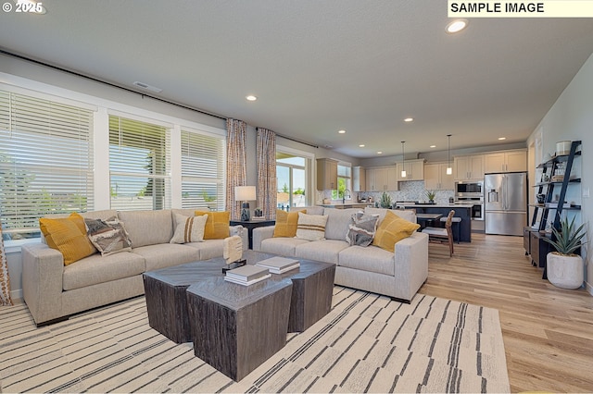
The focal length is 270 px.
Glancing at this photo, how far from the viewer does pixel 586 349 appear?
193cm

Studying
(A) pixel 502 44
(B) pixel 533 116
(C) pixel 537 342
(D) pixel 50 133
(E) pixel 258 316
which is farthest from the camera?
(B) pixel 533 116

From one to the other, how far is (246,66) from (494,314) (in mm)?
3577

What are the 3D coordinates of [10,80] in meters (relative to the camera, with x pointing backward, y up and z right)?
(-2.86, 1.25, -3.05)

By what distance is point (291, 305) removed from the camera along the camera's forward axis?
86.4 inches

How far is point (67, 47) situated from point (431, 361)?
14.0 ft

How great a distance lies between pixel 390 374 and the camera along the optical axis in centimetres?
168

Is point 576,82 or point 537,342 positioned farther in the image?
point 576,82

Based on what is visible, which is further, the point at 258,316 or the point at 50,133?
the point at 50,133

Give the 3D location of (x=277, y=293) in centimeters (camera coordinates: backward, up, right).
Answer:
(-183, -66, -13)

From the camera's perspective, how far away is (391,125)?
18.3 ft

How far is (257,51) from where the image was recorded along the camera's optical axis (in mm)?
2758

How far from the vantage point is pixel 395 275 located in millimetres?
2797

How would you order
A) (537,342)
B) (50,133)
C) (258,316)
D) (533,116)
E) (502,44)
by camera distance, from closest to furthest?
(258,316) < (537,342) < (502,44) < (50,133) < (533,116)

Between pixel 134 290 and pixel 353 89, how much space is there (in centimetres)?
365

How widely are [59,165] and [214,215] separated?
1.92 m

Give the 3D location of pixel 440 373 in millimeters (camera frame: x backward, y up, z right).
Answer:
(-1686, -1110, 906)

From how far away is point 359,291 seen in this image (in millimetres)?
3094

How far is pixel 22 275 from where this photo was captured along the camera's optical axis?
110 inches

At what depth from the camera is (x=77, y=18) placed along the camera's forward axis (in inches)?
88.6

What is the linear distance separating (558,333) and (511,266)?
2.35 meters

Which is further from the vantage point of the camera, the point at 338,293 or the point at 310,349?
the point at 338,293

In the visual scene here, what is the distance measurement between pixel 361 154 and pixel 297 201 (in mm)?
3528
